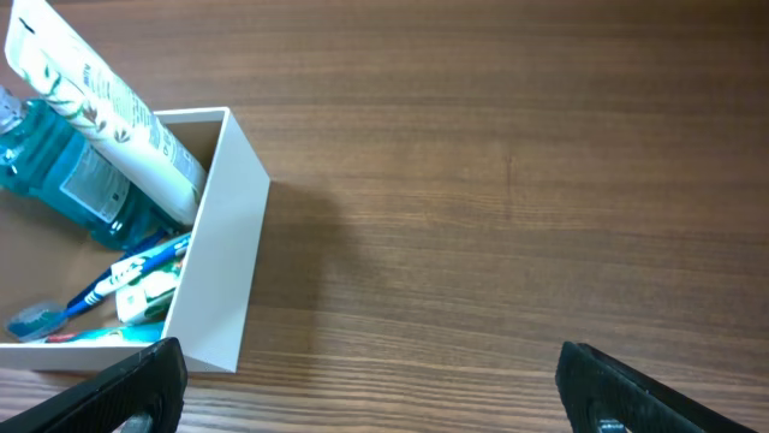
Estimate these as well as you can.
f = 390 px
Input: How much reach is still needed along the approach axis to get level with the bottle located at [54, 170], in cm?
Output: Approximately 19.5 cm.
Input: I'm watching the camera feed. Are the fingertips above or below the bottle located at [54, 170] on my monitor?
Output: Below.
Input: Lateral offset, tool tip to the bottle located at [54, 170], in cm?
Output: Left: 23.8 cm.
